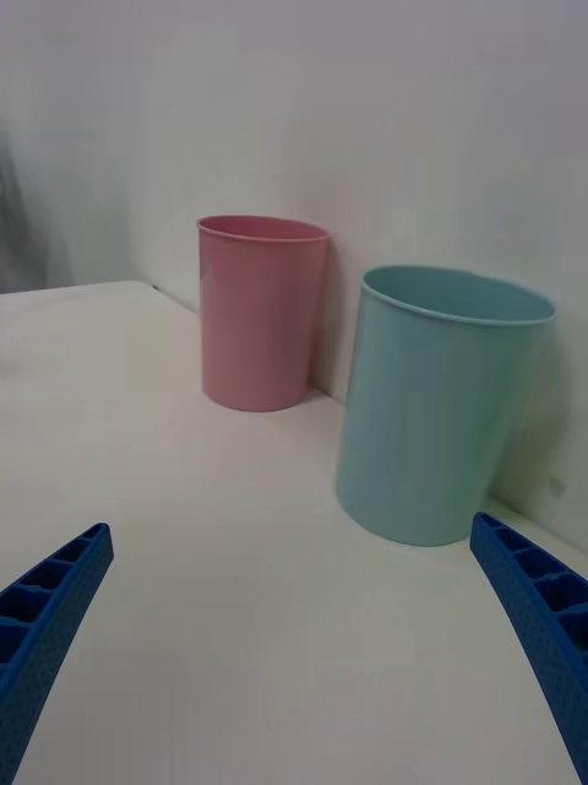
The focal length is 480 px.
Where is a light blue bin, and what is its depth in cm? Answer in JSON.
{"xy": [435, 417], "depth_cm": 38.0}
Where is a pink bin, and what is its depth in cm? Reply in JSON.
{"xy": [257, 319], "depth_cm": 57.6}
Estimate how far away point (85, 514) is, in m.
0.445
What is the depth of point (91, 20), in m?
0.909
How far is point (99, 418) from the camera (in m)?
0.590
